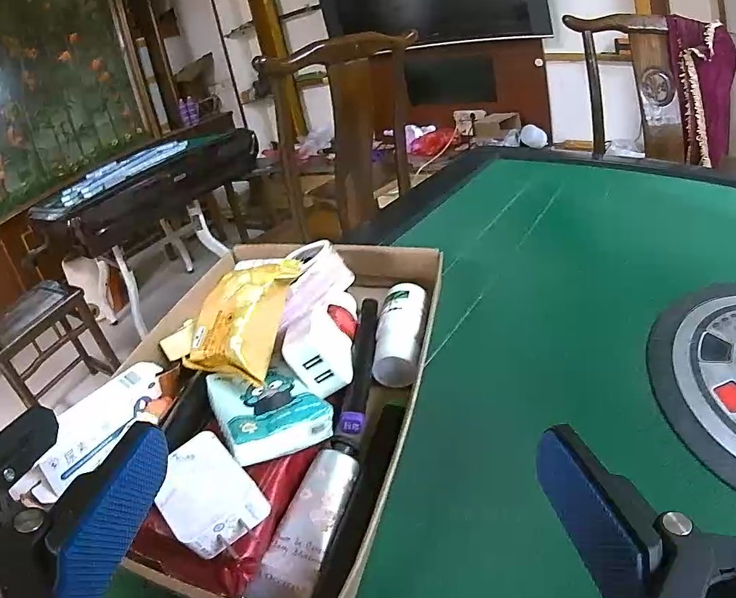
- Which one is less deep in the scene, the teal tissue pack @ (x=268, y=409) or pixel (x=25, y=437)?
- Pixel (x=25, y=437).
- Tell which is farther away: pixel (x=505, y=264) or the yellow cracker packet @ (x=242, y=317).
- Pixel (x=505, y=264).
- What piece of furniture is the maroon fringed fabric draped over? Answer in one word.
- Chair
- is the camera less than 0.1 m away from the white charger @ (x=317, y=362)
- No.
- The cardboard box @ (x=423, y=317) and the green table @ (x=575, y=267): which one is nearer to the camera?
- The cardboard box.
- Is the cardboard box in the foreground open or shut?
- Open at the top
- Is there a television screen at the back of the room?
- Yes, on the back wall
